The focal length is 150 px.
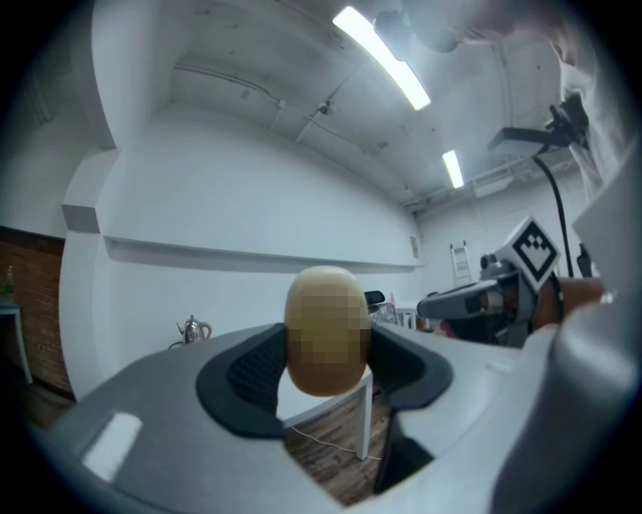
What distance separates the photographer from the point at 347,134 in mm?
1833

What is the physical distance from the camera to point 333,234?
171.1cm

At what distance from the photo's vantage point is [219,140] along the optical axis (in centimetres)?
108.9

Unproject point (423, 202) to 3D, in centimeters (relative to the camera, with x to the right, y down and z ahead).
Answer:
(245.3, -121.8, 321.9)

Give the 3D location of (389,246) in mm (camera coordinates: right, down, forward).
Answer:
(1136, -95, 2476)

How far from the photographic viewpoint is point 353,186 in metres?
2.231

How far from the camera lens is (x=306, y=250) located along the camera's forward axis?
4.720ft

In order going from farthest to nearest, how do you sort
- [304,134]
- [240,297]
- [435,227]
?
[435,227]
[304,134]
[240,297]

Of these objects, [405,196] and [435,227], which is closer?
[405,196]

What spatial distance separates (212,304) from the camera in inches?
38.43

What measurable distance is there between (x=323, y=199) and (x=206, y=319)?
167.0 centimetres

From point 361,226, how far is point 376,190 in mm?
1128

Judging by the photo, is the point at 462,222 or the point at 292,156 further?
the point at 462,222

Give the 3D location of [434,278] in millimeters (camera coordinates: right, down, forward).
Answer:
(2785, 667, 3269)

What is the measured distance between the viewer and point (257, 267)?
1.259 metres

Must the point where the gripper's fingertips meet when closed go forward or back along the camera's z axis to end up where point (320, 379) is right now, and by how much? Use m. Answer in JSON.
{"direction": "back", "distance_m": 0.033}

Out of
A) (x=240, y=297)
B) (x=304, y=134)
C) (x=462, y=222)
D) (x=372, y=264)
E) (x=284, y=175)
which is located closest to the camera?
(x=240, y=297)

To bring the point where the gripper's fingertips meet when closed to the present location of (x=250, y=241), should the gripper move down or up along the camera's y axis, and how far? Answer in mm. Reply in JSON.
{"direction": "up", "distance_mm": 137}

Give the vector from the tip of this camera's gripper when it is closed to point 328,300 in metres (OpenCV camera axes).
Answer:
(-0.005, -0.026, -0.026)

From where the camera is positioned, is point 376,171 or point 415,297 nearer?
point 376,171

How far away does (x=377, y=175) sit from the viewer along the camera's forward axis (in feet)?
7.976

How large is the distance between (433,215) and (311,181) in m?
3.541

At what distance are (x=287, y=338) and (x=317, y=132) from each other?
2.230m

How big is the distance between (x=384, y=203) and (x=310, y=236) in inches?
78.69

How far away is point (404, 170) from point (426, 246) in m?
2.128

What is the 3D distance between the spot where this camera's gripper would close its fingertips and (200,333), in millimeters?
1170

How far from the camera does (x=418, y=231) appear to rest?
3736 mm
